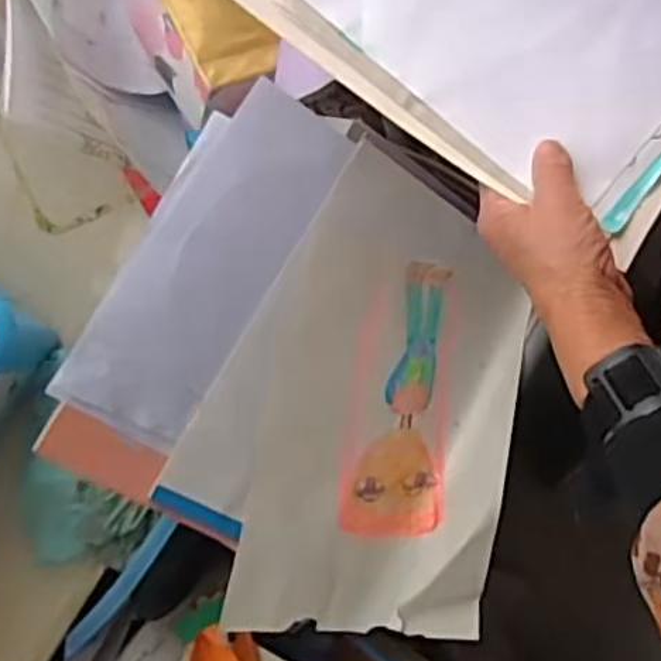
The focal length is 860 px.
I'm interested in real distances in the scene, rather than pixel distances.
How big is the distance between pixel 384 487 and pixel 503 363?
132 millimetres

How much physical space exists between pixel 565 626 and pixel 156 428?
2.946ft

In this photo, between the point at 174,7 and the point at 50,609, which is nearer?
the point at 174,7

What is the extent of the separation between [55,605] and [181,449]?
45.7 centimetres

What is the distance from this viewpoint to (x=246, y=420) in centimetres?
61.9

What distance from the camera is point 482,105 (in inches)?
19.40

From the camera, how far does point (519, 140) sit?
490 millimetres

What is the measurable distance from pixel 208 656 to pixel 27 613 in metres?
0.253

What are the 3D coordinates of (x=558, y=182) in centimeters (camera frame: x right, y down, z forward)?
(12.7, -8.2, 45.8)

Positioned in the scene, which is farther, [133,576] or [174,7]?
[133,576]

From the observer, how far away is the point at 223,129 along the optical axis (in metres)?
0.578

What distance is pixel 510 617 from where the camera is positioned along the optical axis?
1.278m

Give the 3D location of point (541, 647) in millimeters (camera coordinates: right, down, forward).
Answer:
(300, 430, 1268)

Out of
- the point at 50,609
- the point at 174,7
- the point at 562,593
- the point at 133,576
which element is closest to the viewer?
the point at 174,7

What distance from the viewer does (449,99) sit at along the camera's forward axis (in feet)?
1.613

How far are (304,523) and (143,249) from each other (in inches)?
9.03

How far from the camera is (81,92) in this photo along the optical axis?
29.20 inches

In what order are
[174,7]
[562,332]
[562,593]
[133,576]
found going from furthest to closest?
1. [562,593]
2. [133,576]
3. [174,7]
4. [562,332]

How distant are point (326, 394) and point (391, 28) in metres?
0.272

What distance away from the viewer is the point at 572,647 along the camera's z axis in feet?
4.183

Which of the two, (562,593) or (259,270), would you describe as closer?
(259,270)

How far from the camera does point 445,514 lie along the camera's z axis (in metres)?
0.686

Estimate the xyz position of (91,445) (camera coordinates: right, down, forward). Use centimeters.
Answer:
(-15.0, 6.8, 58.2)
